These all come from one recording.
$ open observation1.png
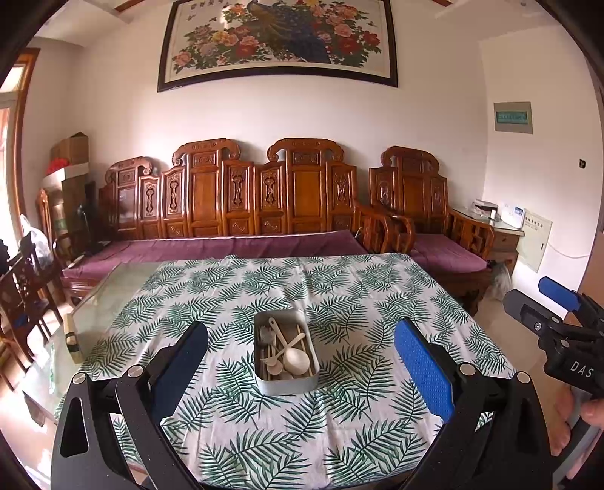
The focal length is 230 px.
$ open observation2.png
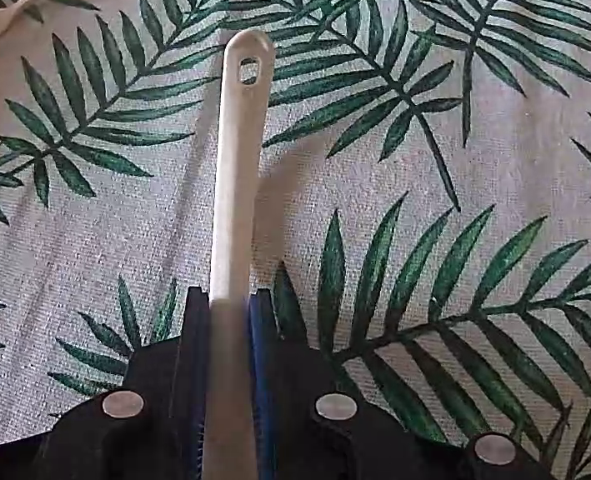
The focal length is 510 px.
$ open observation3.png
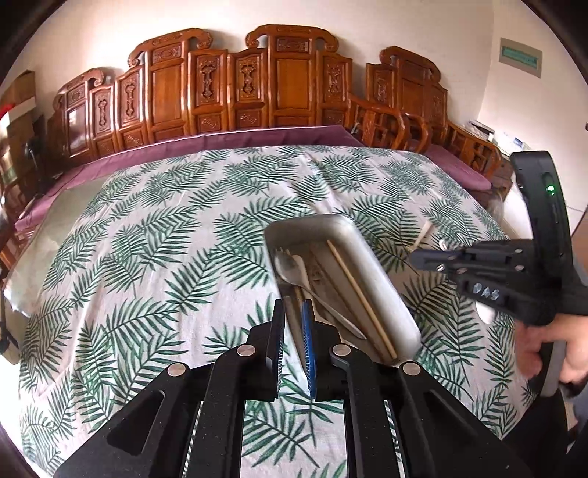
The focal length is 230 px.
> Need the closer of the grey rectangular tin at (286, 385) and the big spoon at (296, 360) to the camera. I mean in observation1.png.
the grey rectangular tin
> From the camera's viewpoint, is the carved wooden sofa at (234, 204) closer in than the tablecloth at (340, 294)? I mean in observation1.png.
no
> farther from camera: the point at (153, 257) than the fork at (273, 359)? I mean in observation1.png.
yes
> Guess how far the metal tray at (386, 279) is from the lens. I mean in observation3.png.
0.23 m
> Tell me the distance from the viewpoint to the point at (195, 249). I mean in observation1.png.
1.30 m
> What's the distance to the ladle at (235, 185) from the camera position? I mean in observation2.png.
0.14 m
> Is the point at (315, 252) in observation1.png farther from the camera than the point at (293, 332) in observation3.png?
yes
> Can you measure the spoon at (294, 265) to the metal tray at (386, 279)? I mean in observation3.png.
0.11 m
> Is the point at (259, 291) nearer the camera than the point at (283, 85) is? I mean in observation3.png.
yes
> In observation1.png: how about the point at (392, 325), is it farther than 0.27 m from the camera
yes
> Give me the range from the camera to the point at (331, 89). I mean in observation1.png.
1.31 m
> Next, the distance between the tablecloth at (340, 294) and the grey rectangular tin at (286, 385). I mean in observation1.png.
0.38 m
